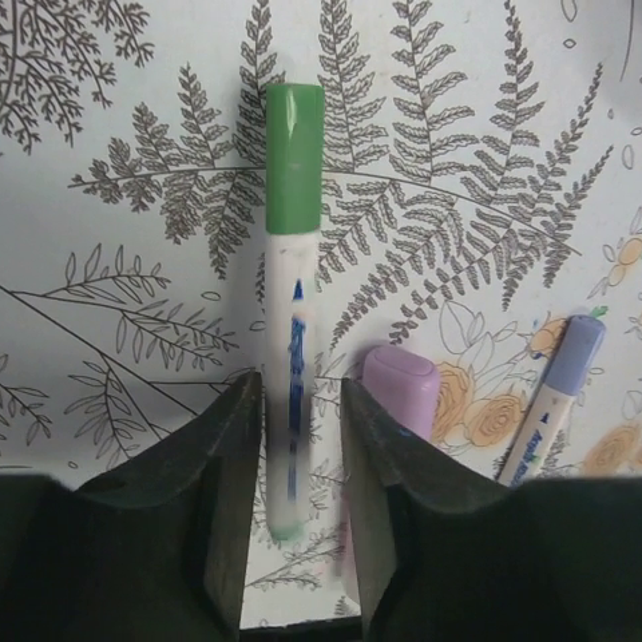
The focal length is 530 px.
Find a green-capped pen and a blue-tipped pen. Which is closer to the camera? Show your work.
Green-capped pen: at (286, 308), depth ≈ 12.0 cm
Blue-tipped pen: at (550, 403), depth ≈ 21.0 cm
Compare the depths: 12.0 < 21.0
Closer to the camera: green-capped pen
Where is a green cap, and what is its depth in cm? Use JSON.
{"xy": [294, 158], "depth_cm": 10.7}
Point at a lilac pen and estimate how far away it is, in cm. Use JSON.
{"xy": [395, 389], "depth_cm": 15.5}
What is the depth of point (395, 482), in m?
0.08
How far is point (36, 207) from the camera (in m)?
0.11
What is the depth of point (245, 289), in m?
0.14
